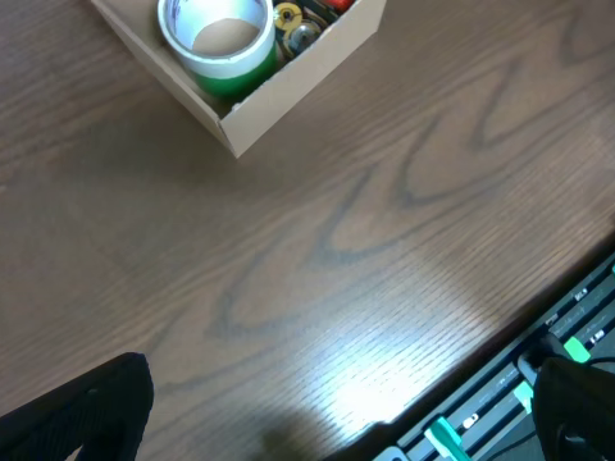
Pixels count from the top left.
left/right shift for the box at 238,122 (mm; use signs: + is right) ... -78
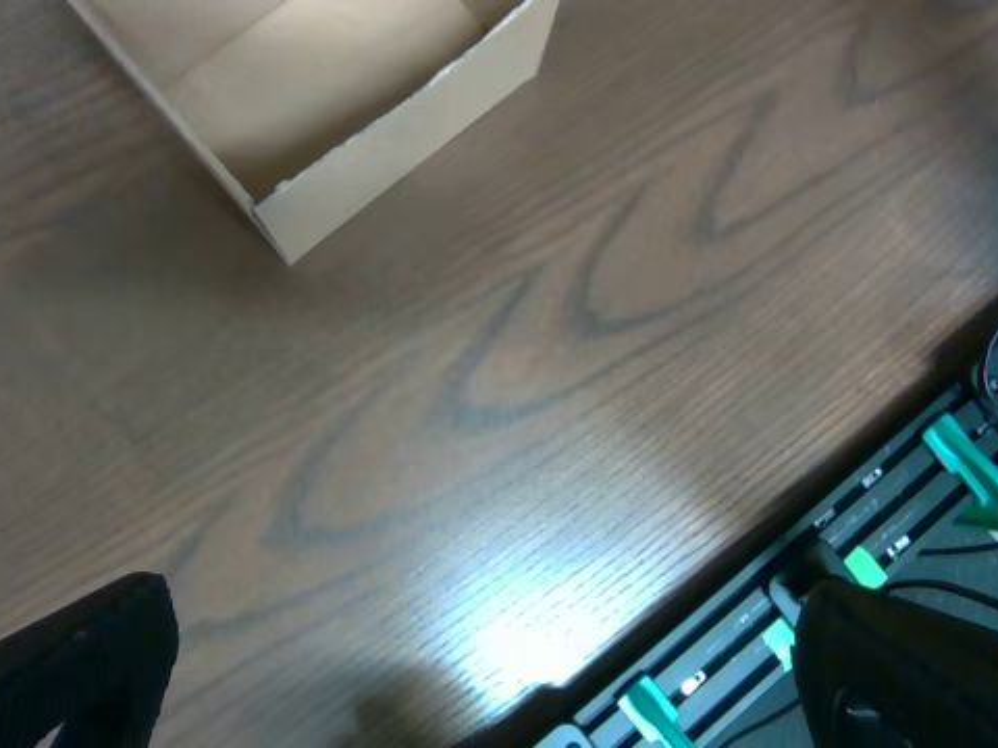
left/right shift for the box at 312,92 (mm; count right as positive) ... -100
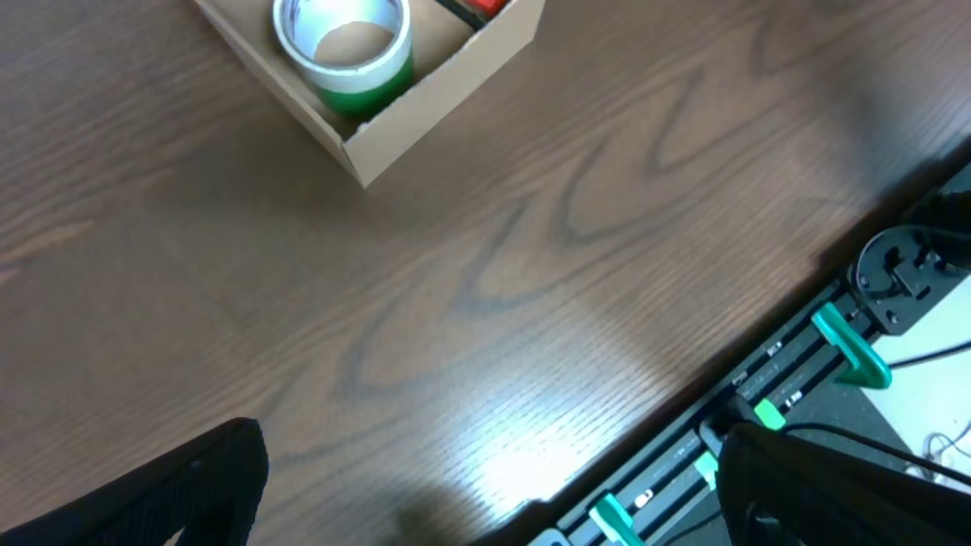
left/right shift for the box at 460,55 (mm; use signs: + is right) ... -18
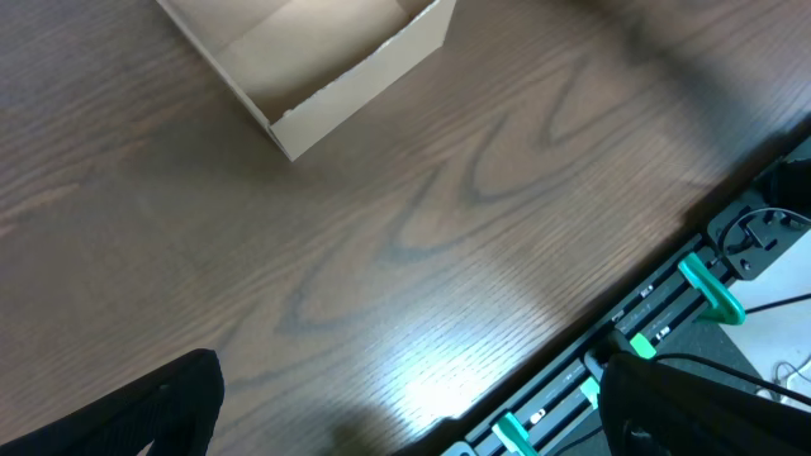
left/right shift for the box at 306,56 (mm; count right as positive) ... -100
